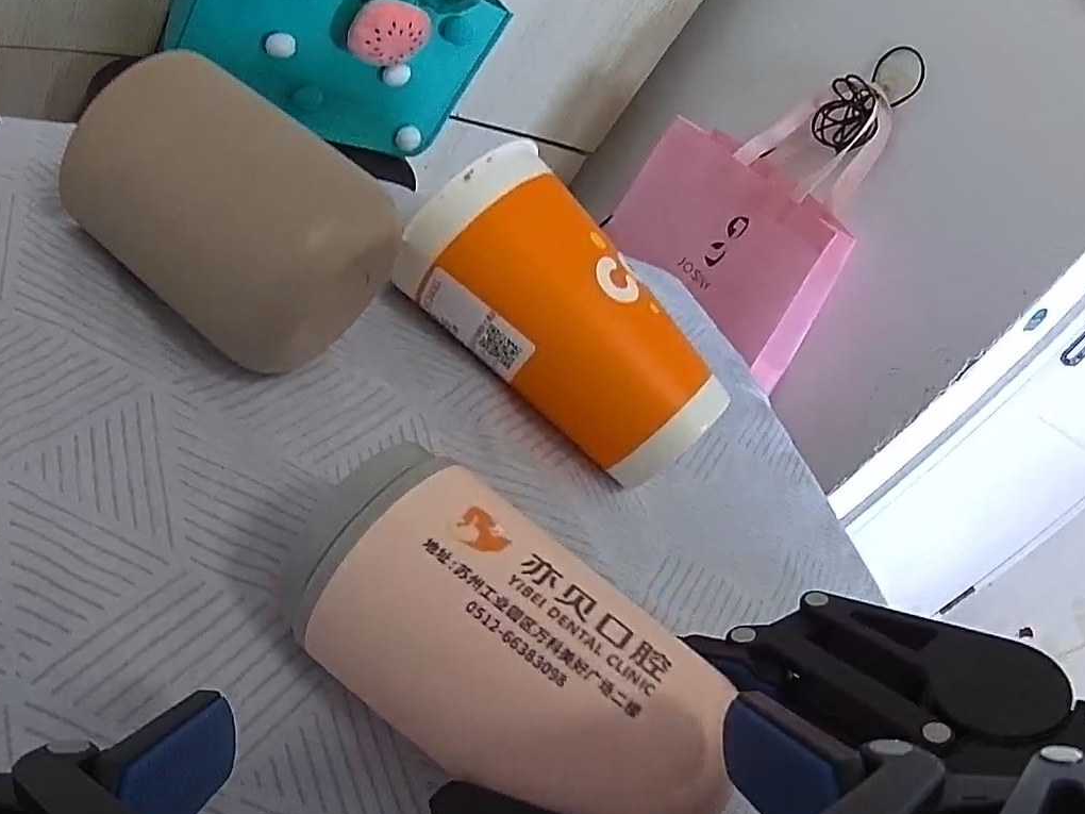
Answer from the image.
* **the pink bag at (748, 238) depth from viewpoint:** 87.7 centimetres.
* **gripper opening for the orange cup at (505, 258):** 6.7 centimetres.
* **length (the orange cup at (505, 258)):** 13.7 centimetres.
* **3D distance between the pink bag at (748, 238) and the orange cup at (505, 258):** 71.1 centimetres.
